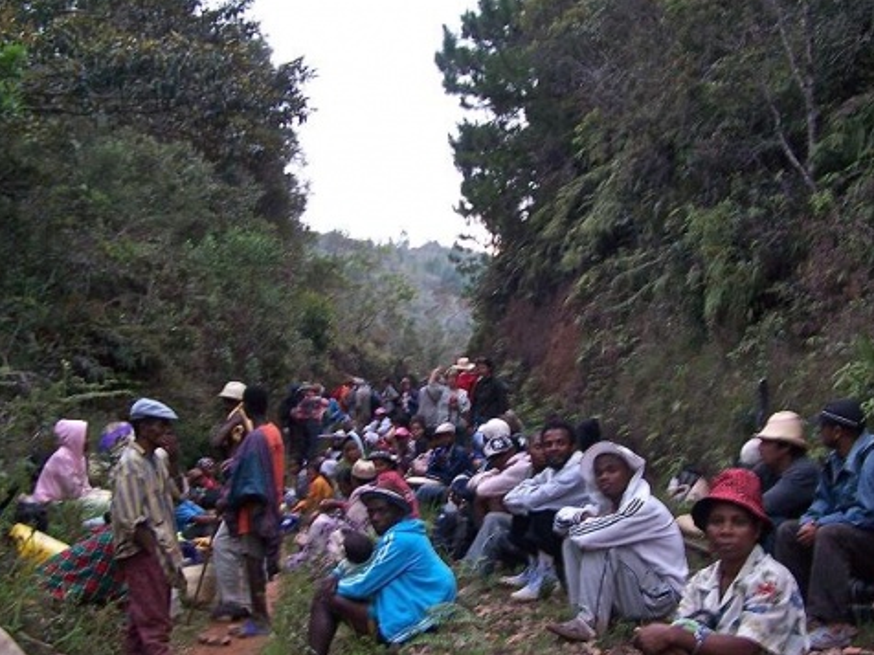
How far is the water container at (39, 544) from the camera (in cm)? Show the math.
Edge pixels: (12, 526), (63, 551)
Actual size ≈ 37.6 cm
Size in pixels = √((63 - 12)² + (551 - 526)²) = 57 px
Focal length ≈ 1180 px
Depth = focal length · actual size / size in pixels = 1180 · 37.6 / 57 = 778.4 cm
